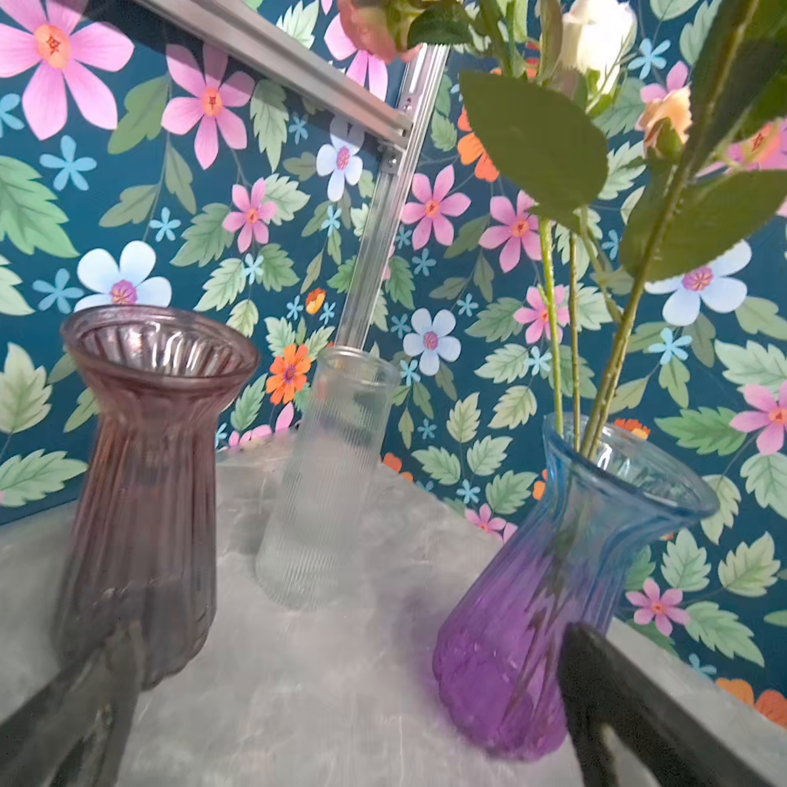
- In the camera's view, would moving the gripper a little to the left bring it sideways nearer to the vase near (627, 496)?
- No.
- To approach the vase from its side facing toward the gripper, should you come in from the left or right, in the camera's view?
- Left.
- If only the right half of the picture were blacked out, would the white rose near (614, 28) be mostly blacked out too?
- Yes.
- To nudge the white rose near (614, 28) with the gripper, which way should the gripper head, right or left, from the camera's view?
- Right.
